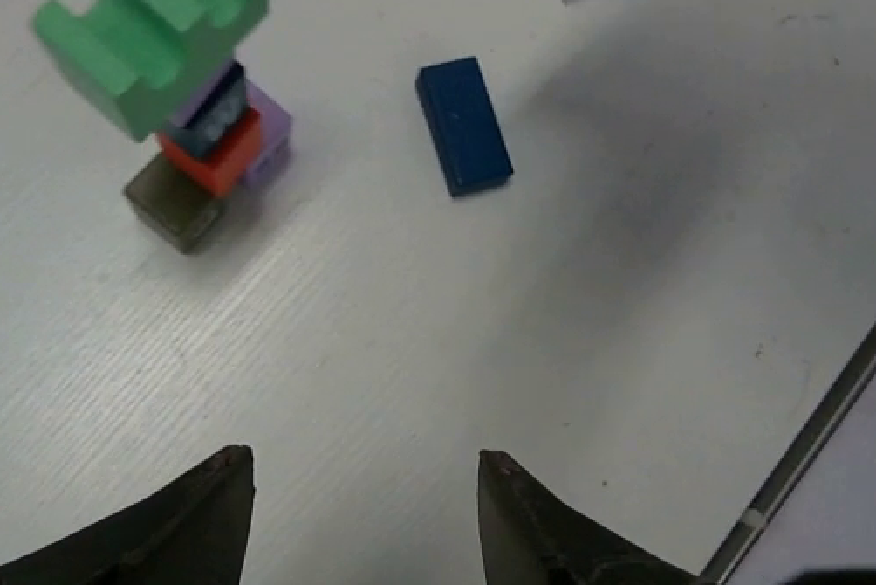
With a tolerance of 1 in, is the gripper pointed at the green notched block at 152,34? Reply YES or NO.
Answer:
NO.
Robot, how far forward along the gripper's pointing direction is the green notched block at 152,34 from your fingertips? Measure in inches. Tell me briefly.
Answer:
4.2 in more.
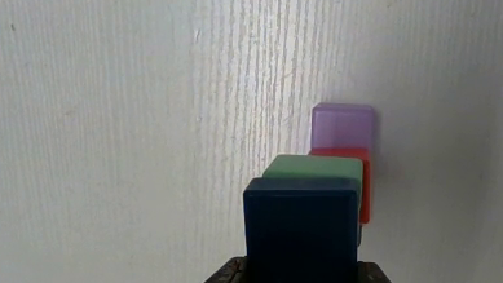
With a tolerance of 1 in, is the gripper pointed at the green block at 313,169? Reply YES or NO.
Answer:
YES.
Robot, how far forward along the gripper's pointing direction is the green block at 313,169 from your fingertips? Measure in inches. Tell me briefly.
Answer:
1.1 in more.
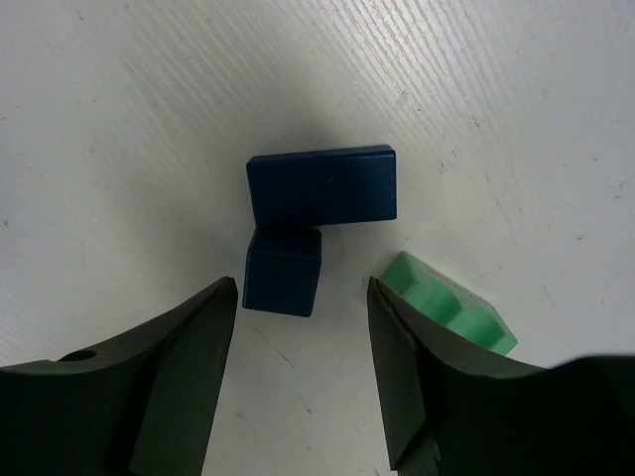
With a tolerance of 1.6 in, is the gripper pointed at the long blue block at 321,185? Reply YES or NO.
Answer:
YES.
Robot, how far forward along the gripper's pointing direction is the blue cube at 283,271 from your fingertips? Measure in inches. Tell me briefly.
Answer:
0.4 in more.
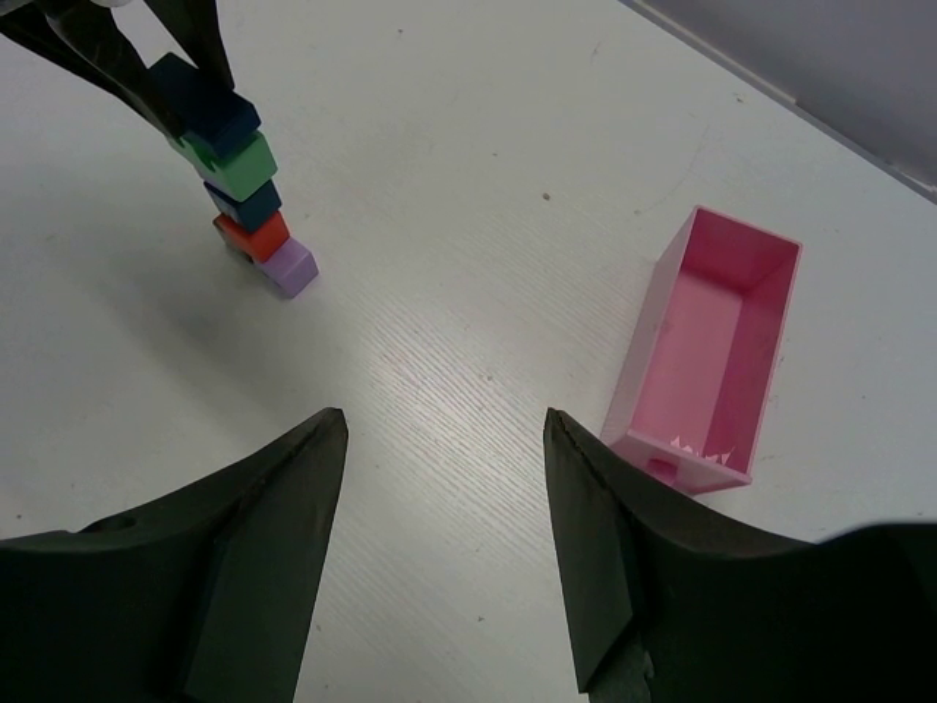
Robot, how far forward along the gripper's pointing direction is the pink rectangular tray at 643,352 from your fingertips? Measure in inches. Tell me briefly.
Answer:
6.0 in more.
